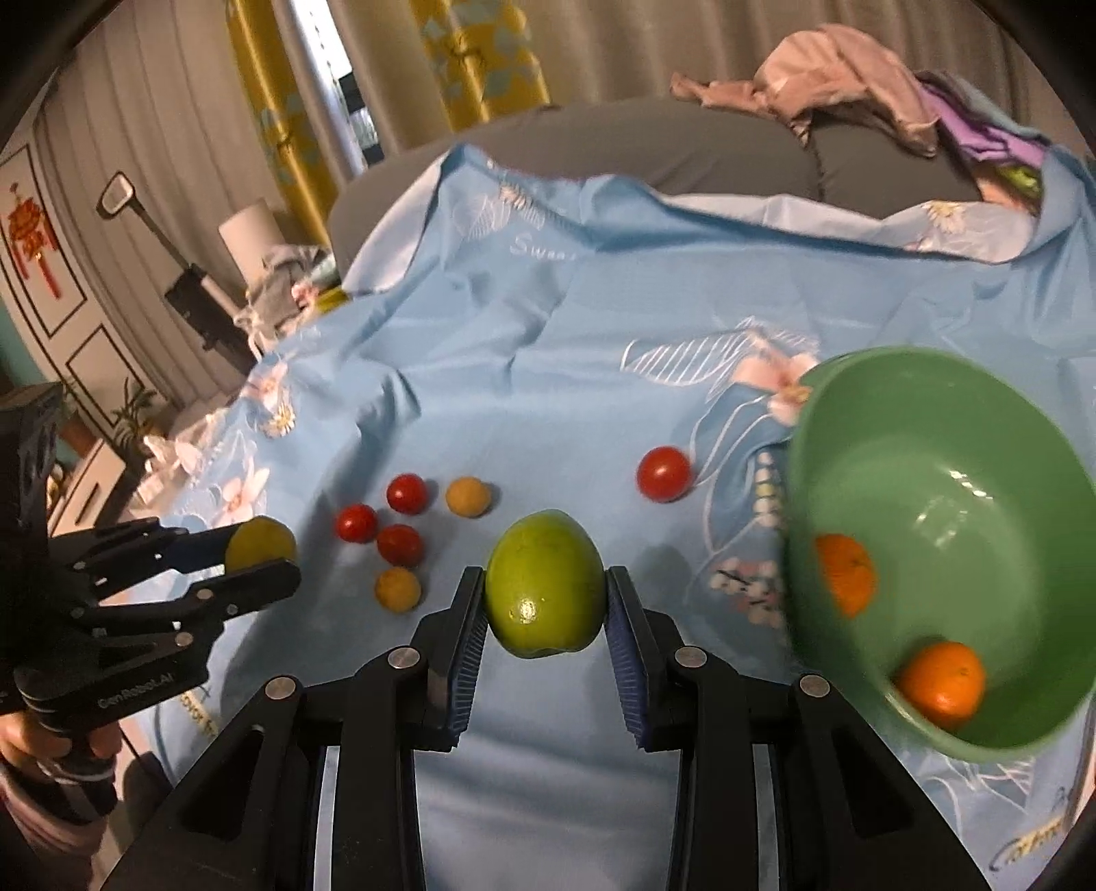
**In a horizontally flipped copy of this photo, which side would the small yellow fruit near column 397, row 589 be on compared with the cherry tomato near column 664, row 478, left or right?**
right

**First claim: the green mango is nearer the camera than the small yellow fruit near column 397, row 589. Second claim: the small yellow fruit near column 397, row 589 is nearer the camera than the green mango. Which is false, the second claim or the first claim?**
the second claim

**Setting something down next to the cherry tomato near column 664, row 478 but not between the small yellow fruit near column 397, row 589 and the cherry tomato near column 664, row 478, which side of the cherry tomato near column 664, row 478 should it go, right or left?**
right

